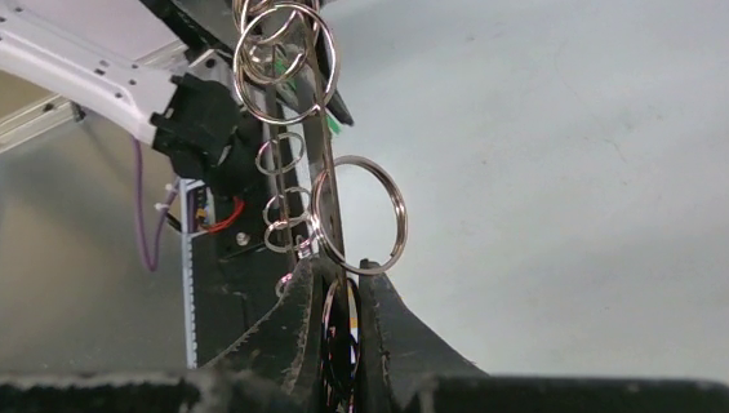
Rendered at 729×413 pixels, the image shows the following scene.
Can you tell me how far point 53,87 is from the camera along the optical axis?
506mm

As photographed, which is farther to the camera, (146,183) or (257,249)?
(146,183)

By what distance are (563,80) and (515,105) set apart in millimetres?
54

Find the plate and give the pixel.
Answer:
(341, 334)

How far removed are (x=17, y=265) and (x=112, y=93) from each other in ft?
1.201

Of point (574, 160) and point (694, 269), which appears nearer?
point (694, 269)

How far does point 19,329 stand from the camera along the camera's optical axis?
664 mm

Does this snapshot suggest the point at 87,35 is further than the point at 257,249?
Yes

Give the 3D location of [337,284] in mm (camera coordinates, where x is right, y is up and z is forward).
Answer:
(-6, -17, 120)

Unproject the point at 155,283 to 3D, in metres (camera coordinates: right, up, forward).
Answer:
(-0.239, -0.087, 0.625)

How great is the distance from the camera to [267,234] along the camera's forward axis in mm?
554

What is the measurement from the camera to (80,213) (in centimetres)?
72.9

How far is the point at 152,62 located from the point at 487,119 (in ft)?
1.759

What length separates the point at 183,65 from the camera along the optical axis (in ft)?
2.644

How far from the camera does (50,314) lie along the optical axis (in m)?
0.659

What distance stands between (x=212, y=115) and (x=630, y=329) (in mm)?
417

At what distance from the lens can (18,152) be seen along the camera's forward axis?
33.44 inches

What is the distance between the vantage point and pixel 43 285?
0.686 meters
